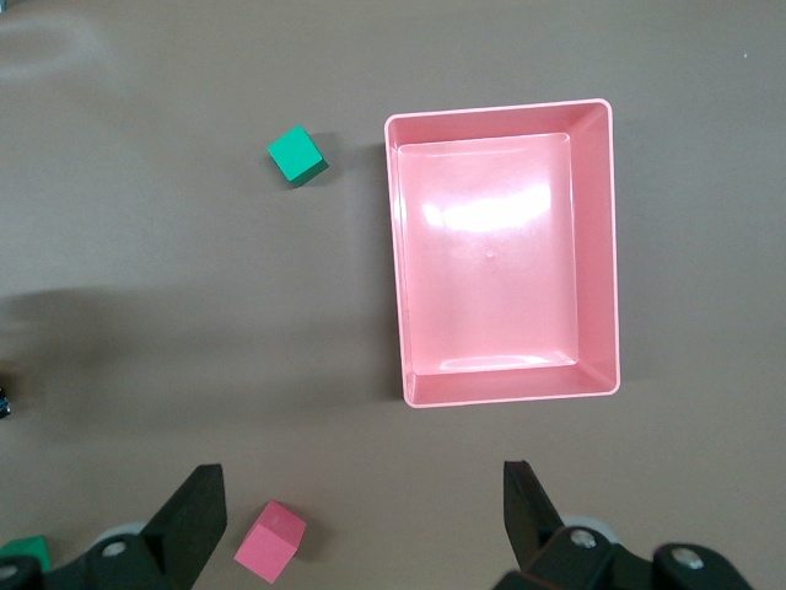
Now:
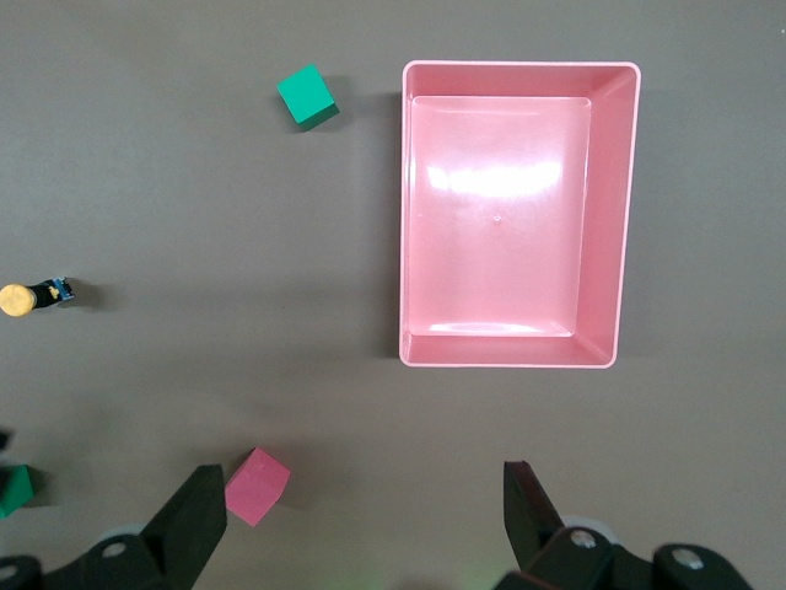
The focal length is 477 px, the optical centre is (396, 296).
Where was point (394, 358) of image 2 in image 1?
[399, 400]
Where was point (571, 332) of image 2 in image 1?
[574, 360]
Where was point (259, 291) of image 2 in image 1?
[263, 344]
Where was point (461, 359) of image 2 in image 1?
[465, 396]
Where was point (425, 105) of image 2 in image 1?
[410, 152]
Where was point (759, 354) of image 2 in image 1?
[767, 367]
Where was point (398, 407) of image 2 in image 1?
[409, 449]
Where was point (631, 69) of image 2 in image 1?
[602, 104]
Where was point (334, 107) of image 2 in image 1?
[323, 162]
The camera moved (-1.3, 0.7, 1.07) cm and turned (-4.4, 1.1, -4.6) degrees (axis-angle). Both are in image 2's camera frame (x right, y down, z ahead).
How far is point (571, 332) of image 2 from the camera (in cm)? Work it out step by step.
In image 1: (574, 360)
Lens distortion: small
Corrected for the turn = (574, 360) rotated by (4.4, -1.1, 4.6) degrees = (558, 336)
Shift in x = 558 - 571 = -13 px
Pixels from centre = 558 - 396 = 162 px
Depth = (focal length * move right - pixels from centre * move ahead) / shift = (477 * (-1.3) - 162 * 1.07) / (-13) = (-620.1 - 173.34) / (-13) = -793.44 / (-13) = 61.0 cm
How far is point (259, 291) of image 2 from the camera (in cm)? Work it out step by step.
In image 1: (263, 344)
Lens distortion: small
Corrected for the turn = (263, 344) rotated by (4.4, -1.1, 4.6) degrees = (252, 296)
Shift in x = 252 - 259 = -7 px, too small to triangulate
Depth ~ 62.2 cm
